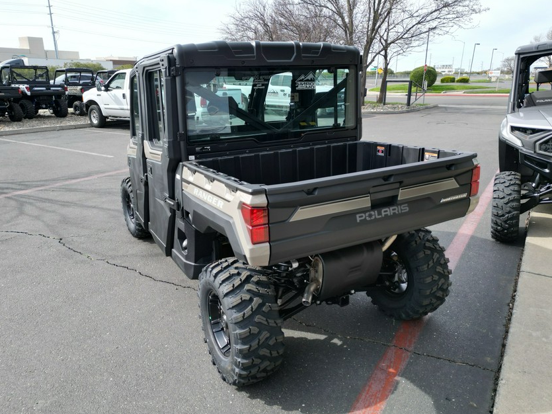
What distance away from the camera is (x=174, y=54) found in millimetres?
3177

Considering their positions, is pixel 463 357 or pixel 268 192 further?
pixel 463 357

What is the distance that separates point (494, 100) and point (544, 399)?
3086 cm

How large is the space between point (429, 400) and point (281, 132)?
238cm

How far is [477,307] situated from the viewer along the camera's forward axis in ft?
12.2

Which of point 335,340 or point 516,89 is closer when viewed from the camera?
point 335,340

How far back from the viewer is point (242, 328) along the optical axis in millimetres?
2592

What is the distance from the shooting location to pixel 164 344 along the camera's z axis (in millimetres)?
3269

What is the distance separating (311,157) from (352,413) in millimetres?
2153

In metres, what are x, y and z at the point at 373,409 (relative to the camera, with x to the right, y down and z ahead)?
(0.59, 1.23, 2.60)

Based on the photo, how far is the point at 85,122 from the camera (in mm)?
17590

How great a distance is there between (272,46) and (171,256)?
1.98 meters

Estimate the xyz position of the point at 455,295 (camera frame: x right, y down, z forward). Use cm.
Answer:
(164, 81, 392)

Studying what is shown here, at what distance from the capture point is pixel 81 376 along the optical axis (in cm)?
292

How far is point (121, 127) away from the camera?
1663cm

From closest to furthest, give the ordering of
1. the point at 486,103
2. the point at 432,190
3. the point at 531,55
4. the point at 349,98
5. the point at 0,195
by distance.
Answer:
the point at 432,190 < the point at 349,98 < the point at 531,55 < the point at 0,195 < the point at 486,103

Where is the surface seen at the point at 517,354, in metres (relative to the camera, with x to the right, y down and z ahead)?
(1.67, 1.02, 2.96)

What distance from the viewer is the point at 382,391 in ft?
9.04

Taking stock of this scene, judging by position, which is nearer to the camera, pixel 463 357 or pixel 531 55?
pixel 463 357

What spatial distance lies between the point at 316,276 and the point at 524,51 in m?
4.69

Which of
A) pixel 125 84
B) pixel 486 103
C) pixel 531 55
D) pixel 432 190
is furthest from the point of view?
pixel 486 103

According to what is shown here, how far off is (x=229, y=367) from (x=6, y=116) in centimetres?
2137

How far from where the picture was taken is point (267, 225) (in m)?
2.31
